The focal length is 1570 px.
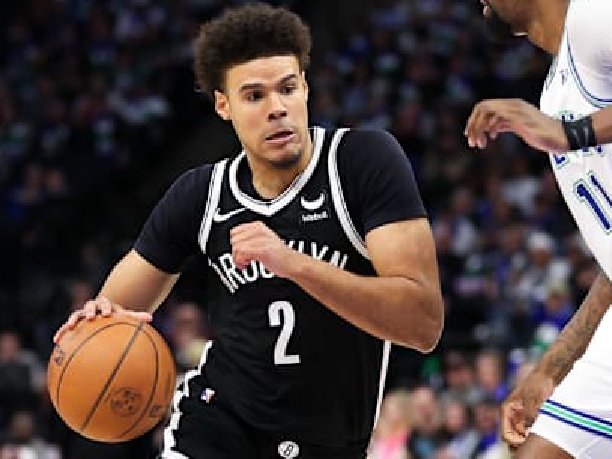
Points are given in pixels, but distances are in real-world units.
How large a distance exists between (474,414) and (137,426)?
7.42 metres

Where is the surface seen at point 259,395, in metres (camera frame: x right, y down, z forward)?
(-0.14, 0.51, 4.83)

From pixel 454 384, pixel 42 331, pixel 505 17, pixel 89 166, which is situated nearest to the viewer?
pixel 505 17

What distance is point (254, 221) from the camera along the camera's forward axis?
477cm

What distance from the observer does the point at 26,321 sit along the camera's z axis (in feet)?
56.3

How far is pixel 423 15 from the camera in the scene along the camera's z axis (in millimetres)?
20350

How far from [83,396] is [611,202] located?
67.3 inches

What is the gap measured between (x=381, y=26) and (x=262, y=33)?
1626cm

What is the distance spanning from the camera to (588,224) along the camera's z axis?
4569 mm

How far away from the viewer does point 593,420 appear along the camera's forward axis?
453 centimetres

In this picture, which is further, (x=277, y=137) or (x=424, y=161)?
(x=424, y=161)

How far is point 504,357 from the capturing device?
13.1 m

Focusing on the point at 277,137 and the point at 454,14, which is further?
the point at 454,14

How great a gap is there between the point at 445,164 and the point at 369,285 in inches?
489

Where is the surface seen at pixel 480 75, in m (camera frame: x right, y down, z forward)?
(2.05, -1.80, 18.37)

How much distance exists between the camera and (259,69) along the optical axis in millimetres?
4890

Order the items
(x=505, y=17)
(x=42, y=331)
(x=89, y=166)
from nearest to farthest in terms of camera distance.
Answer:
(x=505, y=17), (x=42, y=331), (x=89, y=166)

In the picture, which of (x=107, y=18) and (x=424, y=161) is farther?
(x=107, y=18)

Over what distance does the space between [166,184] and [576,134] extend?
1675cm

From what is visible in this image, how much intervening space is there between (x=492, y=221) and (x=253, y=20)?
10774mm

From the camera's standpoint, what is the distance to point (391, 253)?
15.3ft

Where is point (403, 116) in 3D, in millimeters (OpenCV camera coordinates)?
(1124, -1299, 18044)

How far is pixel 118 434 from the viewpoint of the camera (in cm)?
496
